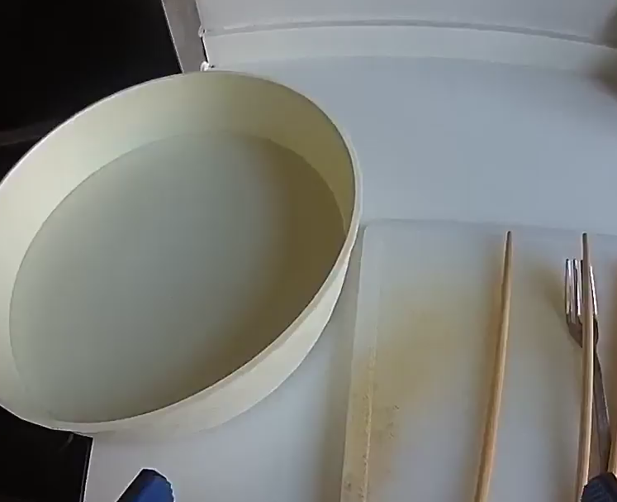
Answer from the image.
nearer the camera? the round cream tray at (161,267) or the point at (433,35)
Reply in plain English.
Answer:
Measured from the camera, the closer of the round cream tray at (161,267) and the point at (433,35) is the round cream tray at (161,267).
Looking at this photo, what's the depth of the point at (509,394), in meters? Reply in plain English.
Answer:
The depth at the point at (509,394) is 0.275 m.
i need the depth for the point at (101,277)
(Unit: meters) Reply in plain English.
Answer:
The estimated depth of the point at (101,277) from the camera is 0.350 m.
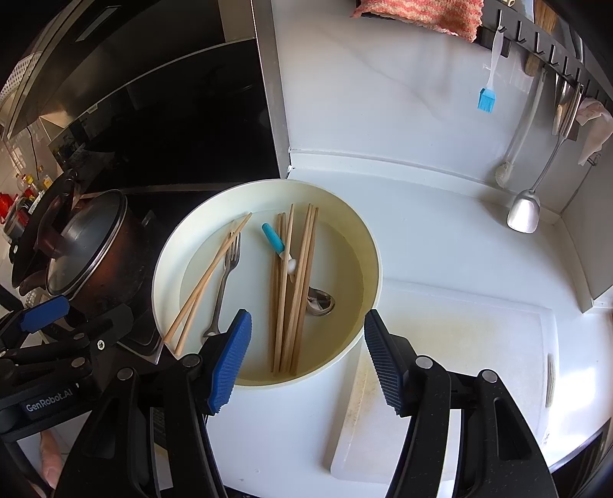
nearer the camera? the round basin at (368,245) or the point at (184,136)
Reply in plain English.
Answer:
Measured from the camera, the closer of the round basin at (368,245) and the point at (184,136) is the round basin at (368,245).
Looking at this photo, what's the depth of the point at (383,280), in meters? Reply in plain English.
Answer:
The depth at the point at (383,280) is 0.321 m.
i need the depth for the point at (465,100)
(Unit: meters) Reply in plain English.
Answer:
The estimated depth of the point at (465,100) from the camera is 0.271 m.
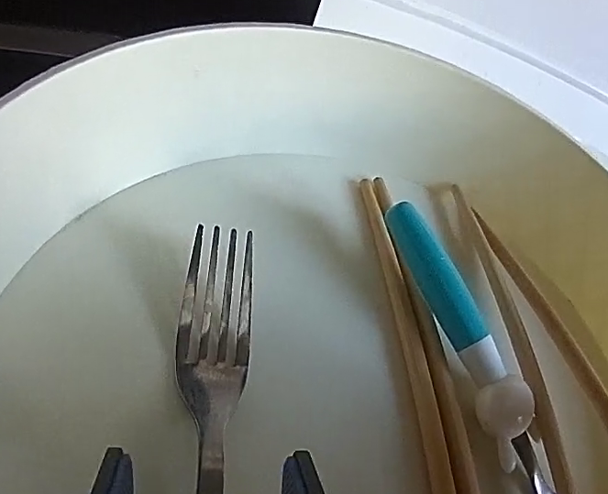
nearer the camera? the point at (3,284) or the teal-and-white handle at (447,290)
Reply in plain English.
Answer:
Measured from the camera, the closer of the point at (3,284) and the teal-and-white handle at (447,290) is the point at (3,284).
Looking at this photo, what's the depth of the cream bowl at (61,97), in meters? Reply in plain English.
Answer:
The depth at the cream bowl at (61,97) is 0.148 m.
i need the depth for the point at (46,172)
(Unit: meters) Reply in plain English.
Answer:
The estimated depth of the point at (46,172) from the camera is 0.157 m.
